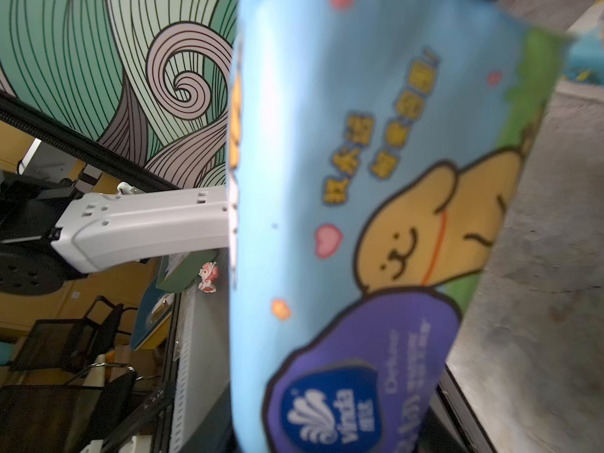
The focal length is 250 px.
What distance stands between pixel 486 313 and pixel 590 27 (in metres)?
0.253

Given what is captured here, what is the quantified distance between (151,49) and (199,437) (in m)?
0.538

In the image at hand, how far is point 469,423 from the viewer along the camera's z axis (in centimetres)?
20.2

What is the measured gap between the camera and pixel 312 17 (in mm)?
41

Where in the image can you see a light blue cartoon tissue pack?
(377, 196)

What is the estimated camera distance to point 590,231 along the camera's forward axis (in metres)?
0.197

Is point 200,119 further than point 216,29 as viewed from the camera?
Yes

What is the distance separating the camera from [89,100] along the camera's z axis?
455mm

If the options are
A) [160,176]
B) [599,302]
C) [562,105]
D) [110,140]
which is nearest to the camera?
[599,302]

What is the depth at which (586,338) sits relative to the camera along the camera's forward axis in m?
0.176

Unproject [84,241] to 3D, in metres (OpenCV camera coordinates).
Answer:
(-0.203, 0.013, 0.249)

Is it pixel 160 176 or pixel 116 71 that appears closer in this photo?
pixel 116 71

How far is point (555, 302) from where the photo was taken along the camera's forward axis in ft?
0.643

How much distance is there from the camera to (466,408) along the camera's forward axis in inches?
8.22

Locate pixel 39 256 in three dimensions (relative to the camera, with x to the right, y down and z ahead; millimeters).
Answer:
(-241, 26, 249)

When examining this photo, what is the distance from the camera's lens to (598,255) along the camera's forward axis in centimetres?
18.9

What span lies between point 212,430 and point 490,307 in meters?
0.251

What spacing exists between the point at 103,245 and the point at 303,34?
0.957ft
